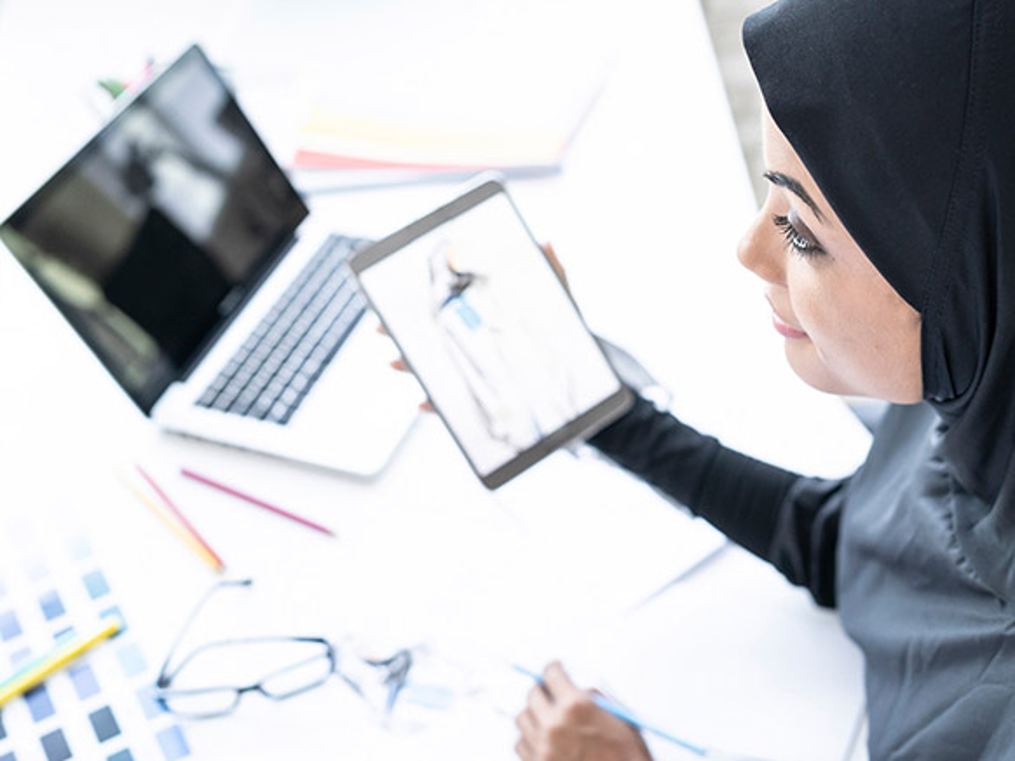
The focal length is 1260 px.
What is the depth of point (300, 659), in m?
0.940
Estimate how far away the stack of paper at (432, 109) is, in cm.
139.5
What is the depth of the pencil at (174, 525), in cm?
102.9
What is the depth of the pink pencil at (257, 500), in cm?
106.6
